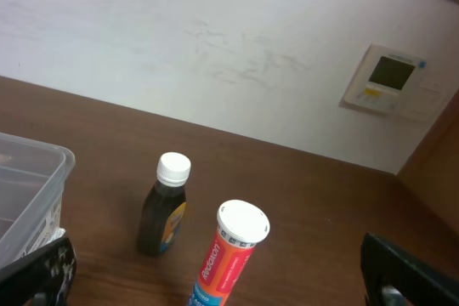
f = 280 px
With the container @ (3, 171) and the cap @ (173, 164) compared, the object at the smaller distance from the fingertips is the cap.
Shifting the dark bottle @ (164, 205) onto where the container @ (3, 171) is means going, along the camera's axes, 5.8 in left, 1.3 in up and 0.5 in back.
